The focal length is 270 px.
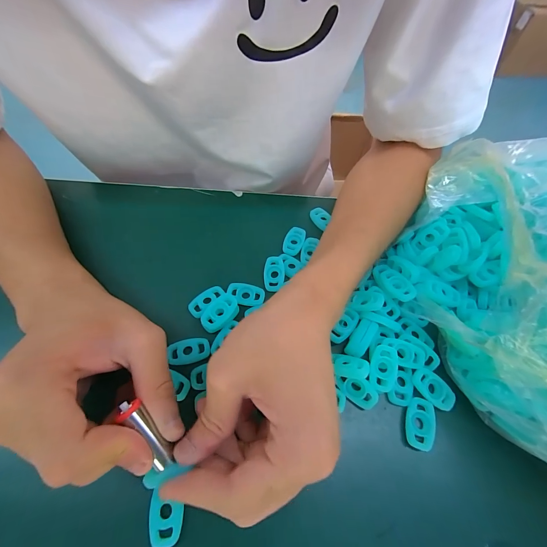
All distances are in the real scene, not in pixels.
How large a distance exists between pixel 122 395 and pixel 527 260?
26.9 cm

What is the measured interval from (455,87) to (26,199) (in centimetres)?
34.8

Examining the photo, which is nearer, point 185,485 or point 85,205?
point 185,485

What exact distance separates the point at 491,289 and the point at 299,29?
0.244m

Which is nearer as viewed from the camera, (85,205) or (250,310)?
(250,310)

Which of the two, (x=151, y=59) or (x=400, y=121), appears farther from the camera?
(x=400, y=121)

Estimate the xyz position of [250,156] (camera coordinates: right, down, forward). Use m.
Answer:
(-0.022, -0.111, 0.260)

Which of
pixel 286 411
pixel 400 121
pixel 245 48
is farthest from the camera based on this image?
pixel 400 121

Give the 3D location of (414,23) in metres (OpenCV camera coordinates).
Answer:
(0.092, -0.164, 0.180)

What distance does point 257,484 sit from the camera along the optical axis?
12.2 centimetres

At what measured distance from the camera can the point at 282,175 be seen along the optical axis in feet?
0.919

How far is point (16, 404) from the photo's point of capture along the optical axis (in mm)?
115

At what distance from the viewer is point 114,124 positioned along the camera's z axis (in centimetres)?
25.8

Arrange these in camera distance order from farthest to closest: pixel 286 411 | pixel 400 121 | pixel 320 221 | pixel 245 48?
pixel 320 221, pixel 400 121, pixel 245 48, pixel 286 411

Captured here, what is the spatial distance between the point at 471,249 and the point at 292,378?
196 mm

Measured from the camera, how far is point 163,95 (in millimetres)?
210

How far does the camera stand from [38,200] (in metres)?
0.243

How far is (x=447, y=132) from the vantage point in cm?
22.5

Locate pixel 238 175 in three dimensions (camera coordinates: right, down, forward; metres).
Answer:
(-0.038, -0.108, 0.302)

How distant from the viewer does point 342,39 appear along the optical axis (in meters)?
0.184

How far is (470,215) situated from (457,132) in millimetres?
71

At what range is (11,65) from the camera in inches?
7.94

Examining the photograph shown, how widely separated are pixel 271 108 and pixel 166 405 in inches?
8.90
